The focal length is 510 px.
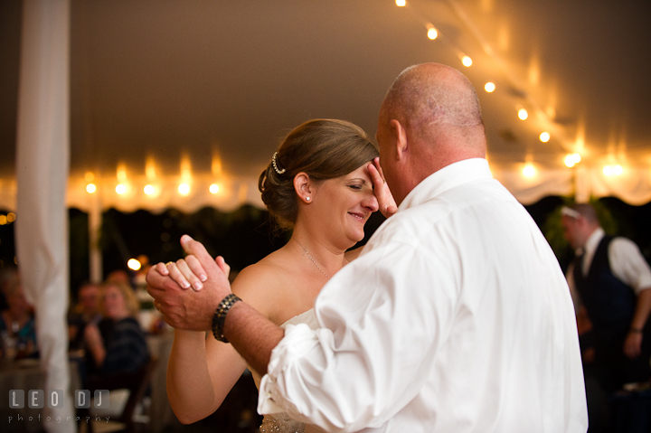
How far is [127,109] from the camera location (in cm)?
502

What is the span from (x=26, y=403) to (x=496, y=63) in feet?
15.6

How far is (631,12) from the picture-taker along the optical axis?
10.3 ft

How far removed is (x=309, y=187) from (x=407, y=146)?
70cm

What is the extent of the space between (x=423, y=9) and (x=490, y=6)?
45 cm

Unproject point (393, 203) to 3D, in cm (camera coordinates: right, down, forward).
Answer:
(23, -4, 170)

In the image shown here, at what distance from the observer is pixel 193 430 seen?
564cm

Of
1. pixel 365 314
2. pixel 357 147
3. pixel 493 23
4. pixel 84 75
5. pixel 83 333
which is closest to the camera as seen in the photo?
pixel 365 314

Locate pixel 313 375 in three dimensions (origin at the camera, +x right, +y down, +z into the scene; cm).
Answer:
(-2, 27, 88)

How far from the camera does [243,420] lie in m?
5.30

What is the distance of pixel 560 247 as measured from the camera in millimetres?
5949

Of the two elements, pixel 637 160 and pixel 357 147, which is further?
pixel 637 160

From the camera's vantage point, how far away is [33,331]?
5.00m

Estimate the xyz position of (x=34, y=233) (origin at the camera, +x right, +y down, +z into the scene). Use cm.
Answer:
(-164, 10, 289)

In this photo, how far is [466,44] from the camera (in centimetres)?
387

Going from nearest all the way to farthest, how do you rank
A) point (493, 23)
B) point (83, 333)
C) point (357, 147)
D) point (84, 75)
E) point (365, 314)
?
1. point (365, 314)
2. point (357, 147)
3. point (493, 23)
4. point (84, 75)
5. point (83, 333)

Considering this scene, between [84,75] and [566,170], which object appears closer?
[84,75]

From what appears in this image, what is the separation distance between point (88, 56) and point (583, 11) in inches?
145

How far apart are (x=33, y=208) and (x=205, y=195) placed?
330 cm

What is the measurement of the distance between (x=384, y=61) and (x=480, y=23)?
0.80m

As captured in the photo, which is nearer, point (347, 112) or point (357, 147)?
point (357, 147)

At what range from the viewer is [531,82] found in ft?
13.8

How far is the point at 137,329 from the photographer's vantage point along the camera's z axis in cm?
470
